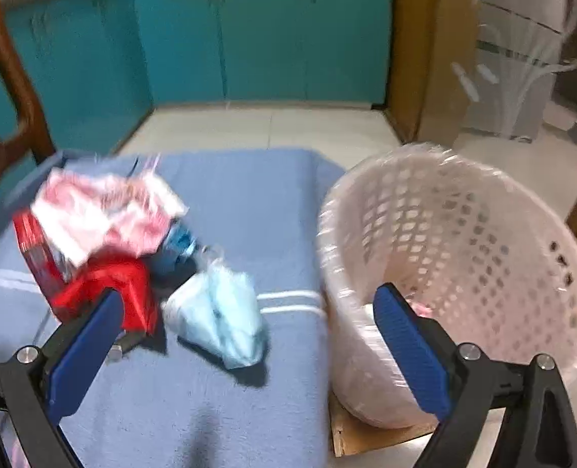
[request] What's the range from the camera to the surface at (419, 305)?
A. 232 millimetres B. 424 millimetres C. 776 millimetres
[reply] B. 424 millimetres
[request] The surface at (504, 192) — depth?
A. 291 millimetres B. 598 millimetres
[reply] A. 291 millimetres
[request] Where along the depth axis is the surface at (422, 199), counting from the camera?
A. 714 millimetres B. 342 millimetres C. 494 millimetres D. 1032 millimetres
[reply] B. 342 millimetres
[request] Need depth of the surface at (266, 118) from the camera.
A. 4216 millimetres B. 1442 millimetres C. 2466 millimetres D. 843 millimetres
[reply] B. 1442 millimetres
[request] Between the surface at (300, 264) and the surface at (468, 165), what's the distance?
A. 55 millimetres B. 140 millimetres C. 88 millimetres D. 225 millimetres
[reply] D. 225 millimetres
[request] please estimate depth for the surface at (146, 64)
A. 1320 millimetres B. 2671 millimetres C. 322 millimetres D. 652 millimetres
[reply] A. 1320 millimetres
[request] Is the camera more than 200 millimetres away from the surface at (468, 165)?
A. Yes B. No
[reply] A. Yes
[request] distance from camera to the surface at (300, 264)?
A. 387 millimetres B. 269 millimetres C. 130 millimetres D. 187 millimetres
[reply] B. 269 millimetres
